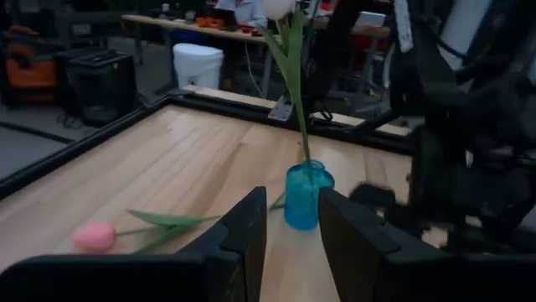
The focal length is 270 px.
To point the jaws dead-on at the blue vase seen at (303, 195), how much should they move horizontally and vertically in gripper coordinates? Move 1.4 inches to the right and 4.9 inches down.
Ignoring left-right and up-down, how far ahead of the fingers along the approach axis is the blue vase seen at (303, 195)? Approx. 9.1 inches.
